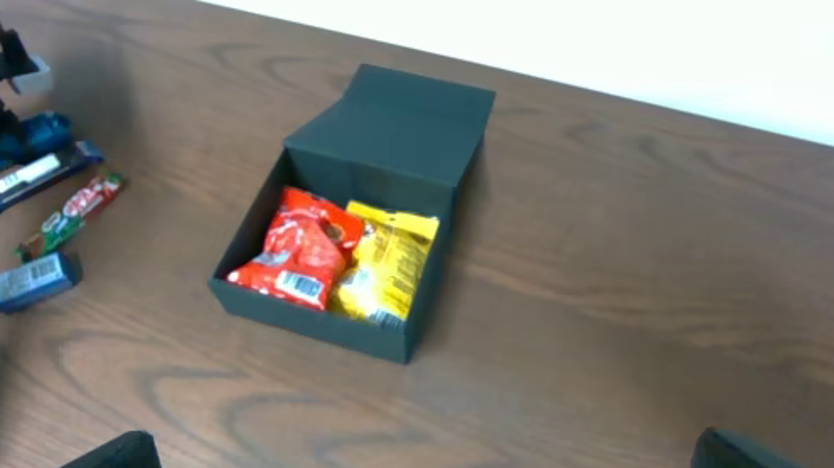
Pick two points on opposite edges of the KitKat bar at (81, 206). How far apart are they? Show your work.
True size ~ 13.7 cm
Endpoints: (30, 260), (114, 173)
Size in pixels = sqrt((114 - 30)**2 + (260 - 173)**2) = 121 px
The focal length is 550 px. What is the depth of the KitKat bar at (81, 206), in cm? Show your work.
Distance = focal length * true size / size in pixels = 550 * 13.7 / 121 = 62.3 cm
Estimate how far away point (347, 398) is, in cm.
54.4
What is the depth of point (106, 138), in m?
0.709
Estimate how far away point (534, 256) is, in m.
0.630
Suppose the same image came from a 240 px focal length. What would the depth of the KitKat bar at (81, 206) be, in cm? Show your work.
Distance = focal length * true size / size in pixels = 240 * 13.7 / 121 = 27.2 cm
